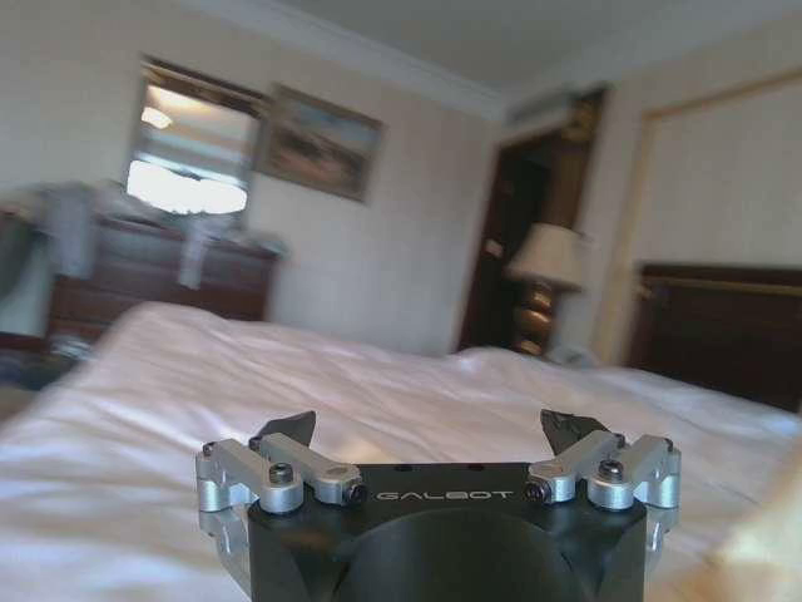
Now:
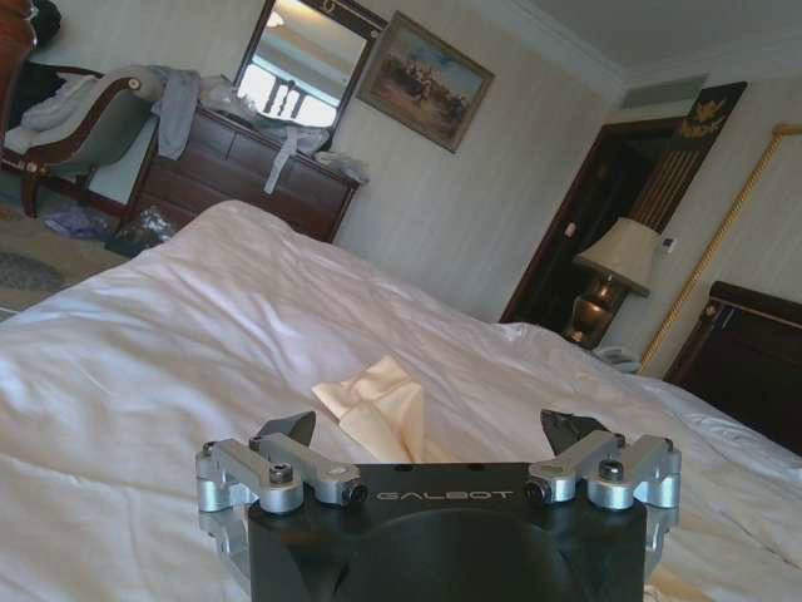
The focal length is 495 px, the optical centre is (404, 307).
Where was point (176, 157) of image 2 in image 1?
[82, 273]
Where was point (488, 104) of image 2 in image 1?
[385, 151]
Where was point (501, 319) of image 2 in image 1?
[451, 349]
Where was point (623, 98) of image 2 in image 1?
[506, 118]
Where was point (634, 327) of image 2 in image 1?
[579, 325]
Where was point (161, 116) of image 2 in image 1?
[56, 235]
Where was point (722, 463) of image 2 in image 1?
[703, 436]
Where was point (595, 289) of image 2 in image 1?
[531, 296]
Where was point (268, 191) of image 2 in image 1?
[186, 283]
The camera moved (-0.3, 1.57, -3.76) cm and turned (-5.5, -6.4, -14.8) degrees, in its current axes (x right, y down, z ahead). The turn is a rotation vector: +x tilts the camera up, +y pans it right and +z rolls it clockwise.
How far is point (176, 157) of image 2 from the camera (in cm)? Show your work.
Same point in image 1: (82, 273)
Lens distortion: small
Corrected for the turn = (82, 273) rotated by (5.5, 6.4, 14.8) degrees = (174, 158)
Shift in x = 174 - 176 = -2 px, too small to triangulate
Estimated depth ≈ 274.1 cm
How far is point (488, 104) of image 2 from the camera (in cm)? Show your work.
Same point in image 1: (385, 151)
Lens distortion: small
Corrected for the turn = (385, 151) rotated by (5.5, 6.4, 14.8) degrees = (489, 104)
Shift in x = 489 - 488 = 1 px, too small to triangulate
Estimated depth ≈ 356.1 cm
